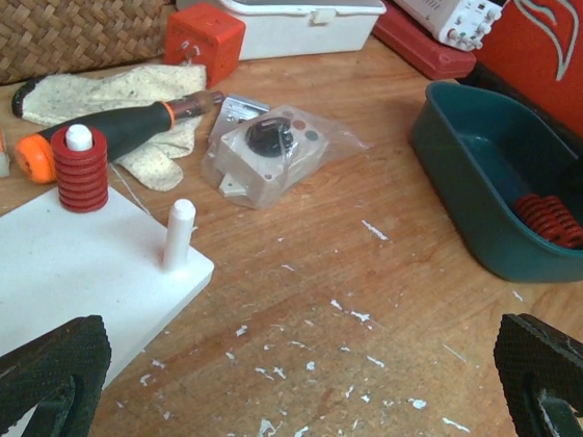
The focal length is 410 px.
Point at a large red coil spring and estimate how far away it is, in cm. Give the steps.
Location: (546, 215)
Opposite edges: (527, 195), (576, 245)
Span in the image = sqrt((576 - 527)**2 + (245 - 195)**2) = 70 px
Real span ~ 6.8 cm
Depth = focal length * real span / span in the image = 410 * 6.8 / 70 = 39.8 cm
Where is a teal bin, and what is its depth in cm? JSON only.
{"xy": [485, 150], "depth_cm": 51.9}
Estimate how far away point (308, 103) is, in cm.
47.3
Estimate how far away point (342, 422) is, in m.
0.24
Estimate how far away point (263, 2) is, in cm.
44.8
